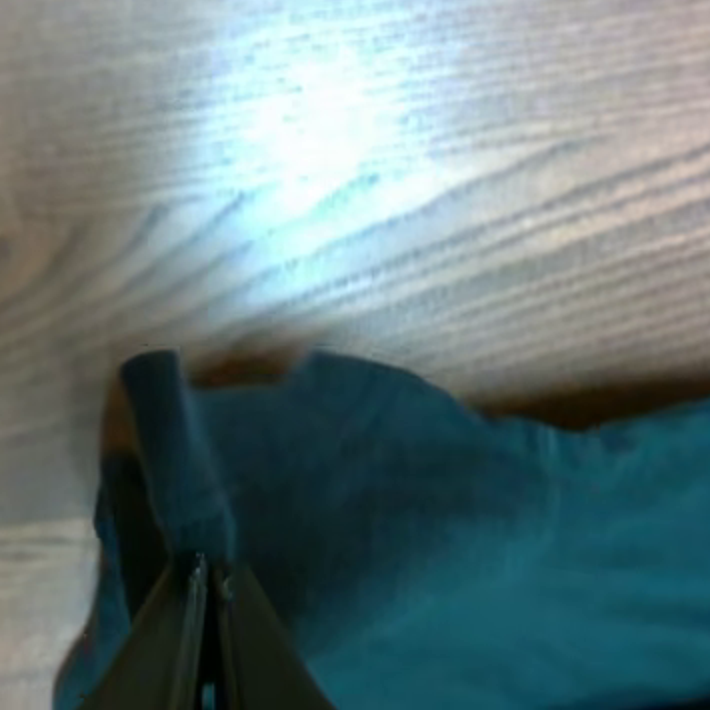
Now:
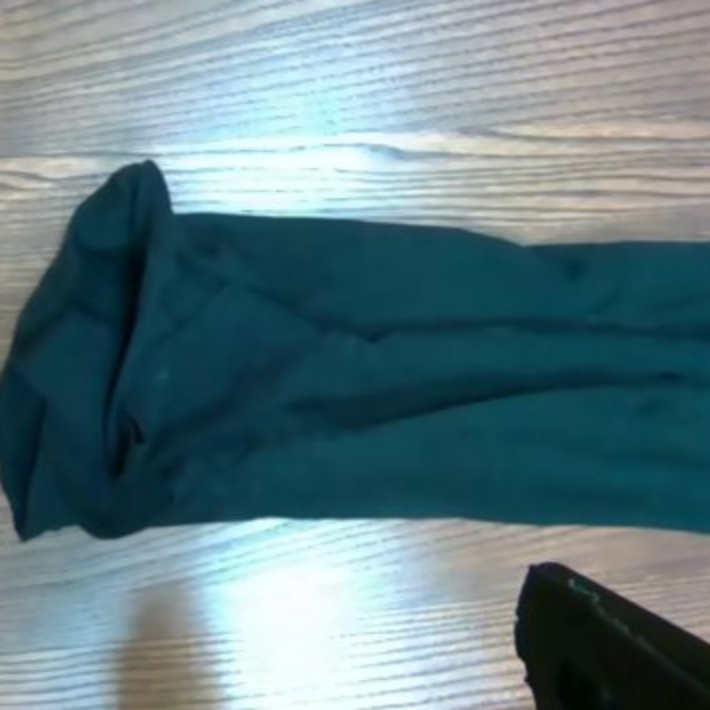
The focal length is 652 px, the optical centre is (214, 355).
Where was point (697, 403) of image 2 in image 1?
out of view
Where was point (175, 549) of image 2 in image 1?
out of view
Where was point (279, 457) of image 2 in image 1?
out of view
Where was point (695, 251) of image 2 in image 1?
out of view
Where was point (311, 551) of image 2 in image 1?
out of view
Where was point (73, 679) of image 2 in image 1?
out of view
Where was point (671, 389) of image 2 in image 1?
out of view
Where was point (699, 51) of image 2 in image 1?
out of view
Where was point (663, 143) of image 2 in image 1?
out of view
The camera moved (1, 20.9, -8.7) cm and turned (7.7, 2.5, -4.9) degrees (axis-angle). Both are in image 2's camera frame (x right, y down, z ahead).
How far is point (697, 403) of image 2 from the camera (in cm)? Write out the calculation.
Match in image 1: out of view, so can't triangulate
Depth by eye ≈ 39.3 cm
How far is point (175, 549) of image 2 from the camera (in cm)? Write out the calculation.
Match in image 1: out of view, so can't triangulate
Depth by eye ≈ 38.4 cm
